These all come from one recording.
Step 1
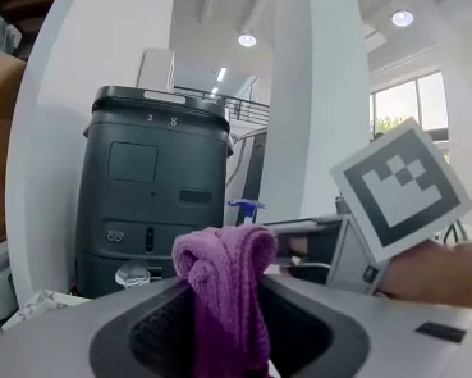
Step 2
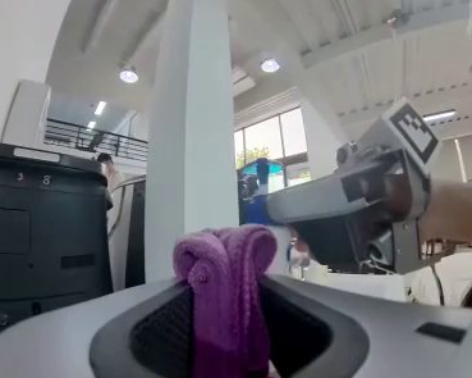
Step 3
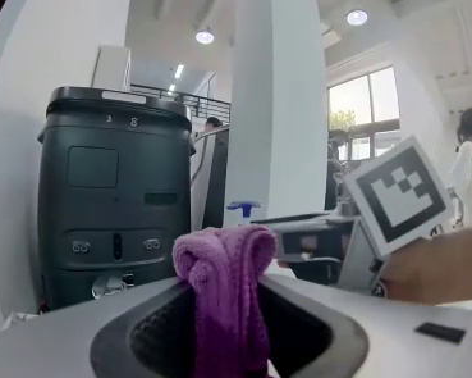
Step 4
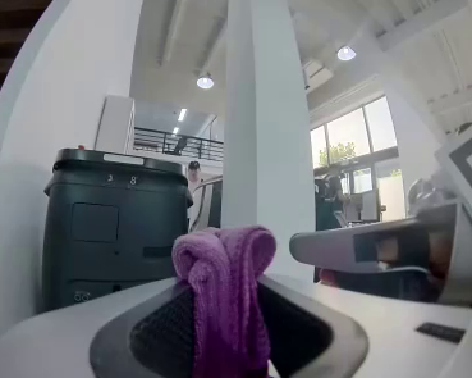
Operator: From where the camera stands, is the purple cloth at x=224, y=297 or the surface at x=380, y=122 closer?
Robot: the purple cloth at x=224, y=297
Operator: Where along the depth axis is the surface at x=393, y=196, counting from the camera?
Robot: about 168.9 inches
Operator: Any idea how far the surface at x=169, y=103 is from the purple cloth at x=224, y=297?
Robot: about 248.0 inches
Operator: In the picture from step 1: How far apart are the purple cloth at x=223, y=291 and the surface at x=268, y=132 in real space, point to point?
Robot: about 24.0 inches
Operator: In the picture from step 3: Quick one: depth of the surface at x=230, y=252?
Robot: about 3.8 inches
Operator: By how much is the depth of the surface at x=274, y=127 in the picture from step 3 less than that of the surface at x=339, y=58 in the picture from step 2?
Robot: 50.5 inches
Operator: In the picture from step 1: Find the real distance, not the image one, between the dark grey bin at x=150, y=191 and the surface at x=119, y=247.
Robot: about 8.7 inches
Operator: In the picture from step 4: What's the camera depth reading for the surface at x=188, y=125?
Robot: about 241.0 inches
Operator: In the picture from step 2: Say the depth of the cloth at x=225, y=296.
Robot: about 3.2 inches
